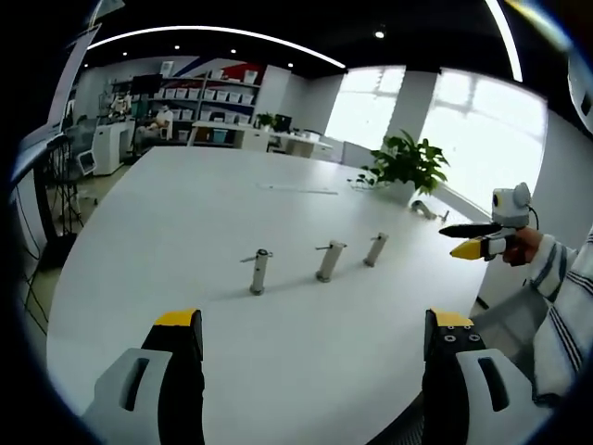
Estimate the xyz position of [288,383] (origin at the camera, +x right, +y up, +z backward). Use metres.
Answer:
(-0.021, -0.149, -0.142)

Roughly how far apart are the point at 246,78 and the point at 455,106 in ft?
14.509

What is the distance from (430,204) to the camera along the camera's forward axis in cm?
122.7

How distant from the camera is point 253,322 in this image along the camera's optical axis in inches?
7.65

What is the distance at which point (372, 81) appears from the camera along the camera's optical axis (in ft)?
9.447

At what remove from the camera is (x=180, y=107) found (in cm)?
329.2

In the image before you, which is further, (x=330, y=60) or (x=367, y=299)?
(x=330, y=60)

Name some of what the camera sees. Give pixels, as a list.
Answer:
- sleeve [565, 288]

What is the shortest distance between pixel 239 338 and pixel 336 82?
504.0 cm

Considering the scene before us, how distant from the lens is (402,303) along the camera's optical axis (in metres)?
0.283

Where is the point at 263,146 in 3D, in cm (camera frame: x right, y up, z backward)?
(-70.4, 119.3, -272.0)

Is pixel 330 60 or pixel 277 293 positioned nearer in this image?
pixel 277 293

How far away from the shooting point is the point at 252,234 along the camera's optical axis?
34.2cm

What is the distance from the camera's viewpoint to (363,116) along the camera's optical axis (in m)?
3.195

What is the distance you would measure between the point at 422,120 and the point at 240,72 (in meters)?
4.412

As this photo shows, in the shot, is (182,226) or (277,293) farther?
(182,226)

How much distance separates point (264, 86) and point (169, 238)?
5350 millimetres

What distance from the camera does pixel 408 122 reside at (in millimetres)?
2356
